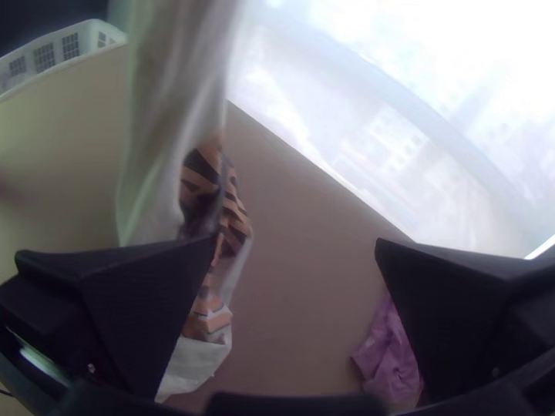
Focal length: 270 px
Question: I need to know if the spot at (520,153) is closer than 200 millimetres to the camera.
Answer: no

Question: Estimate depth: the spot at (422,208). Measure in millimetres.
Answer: 730

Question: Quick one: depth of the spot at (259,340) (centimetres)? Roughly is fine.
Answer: 36

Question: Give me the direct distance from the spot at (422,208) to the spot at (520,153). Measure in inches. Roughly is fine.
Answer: 14

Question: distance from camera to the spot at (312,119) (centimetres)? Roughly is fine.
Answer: 79

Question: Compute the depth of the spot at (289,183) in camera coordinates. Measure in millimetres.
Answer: 553

